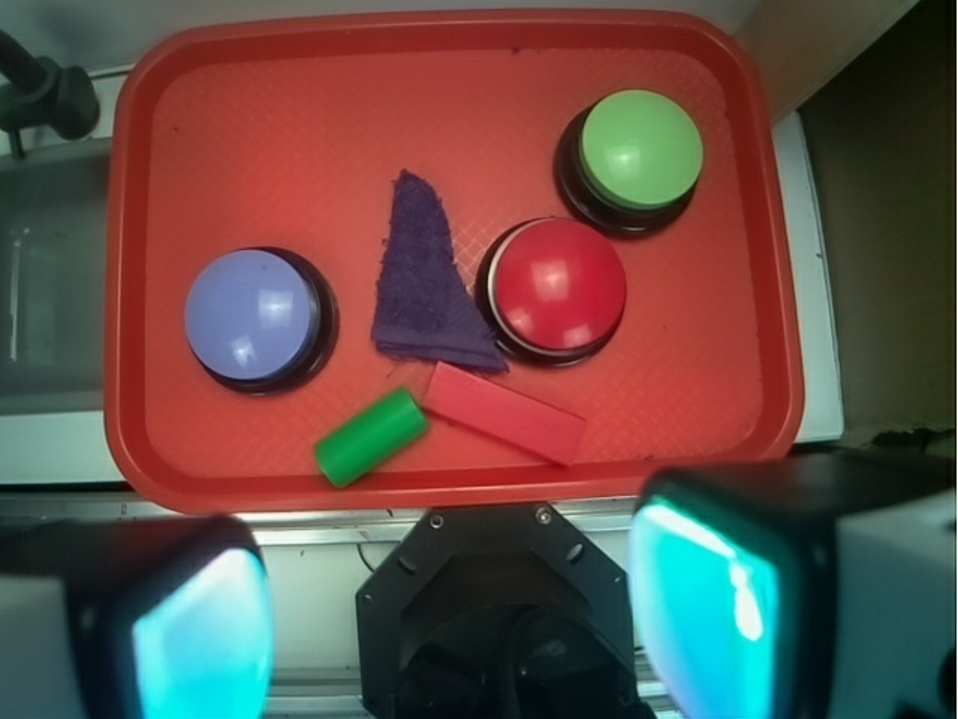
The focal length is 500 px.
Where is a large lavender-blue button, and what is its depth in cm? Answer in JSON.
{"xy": [253, 316], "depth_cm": 25.0}
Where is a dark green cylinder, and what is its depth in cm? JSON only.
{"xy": [370, 436], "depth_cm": 26.9}
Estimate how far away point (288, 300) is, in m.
0.253
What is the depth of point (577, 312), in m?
0.260
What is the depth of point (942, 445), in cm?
23.8
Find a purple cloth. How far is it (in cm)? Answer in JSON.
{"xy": [425, 285], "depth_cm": 28.8}
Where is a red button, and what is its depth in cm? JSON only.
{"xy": [556, 285], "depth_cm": 25.8}
